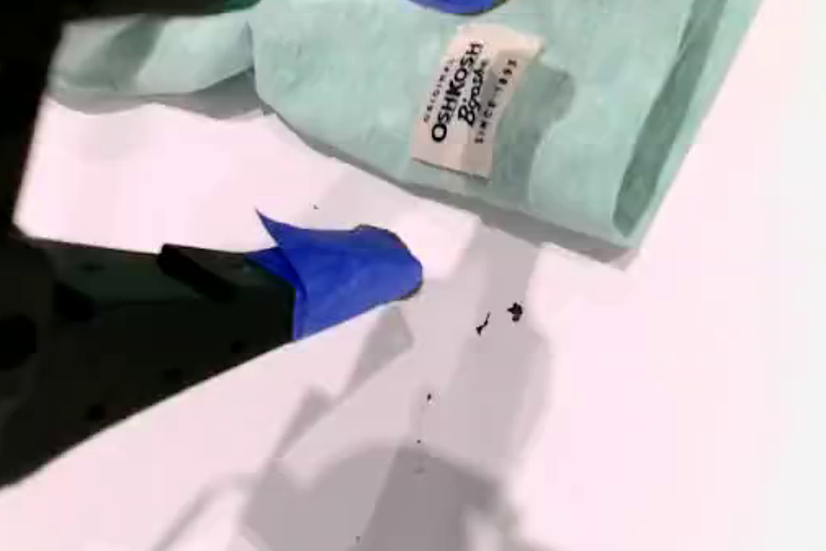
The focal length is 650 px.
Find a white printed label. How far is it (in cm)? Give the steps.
Position in the image: (471, 103)
Edges: (444, 168), (502, 26)
Span in pixels = √((502 − 444)² + (168 − 26)²) = 153 px
Physical span ≈ 2.3 cm
Distance from the camera = focal length × physical span ÷ span in pixels = 650 × 2.3 ÷ 153 = 9.8 cm
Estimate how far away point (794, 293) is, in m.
0.08
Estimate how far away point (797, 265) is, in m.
0.08
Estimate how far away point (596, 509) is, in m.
0.09
